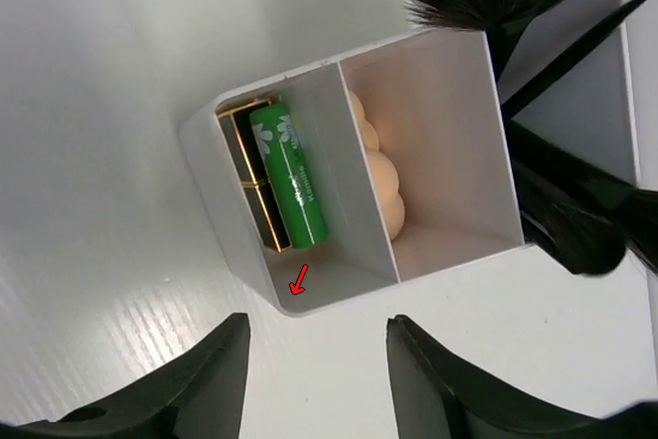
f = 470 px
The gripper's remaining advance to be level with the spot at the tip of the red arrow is 50 mm.
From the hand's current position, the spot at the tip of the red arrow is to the left.
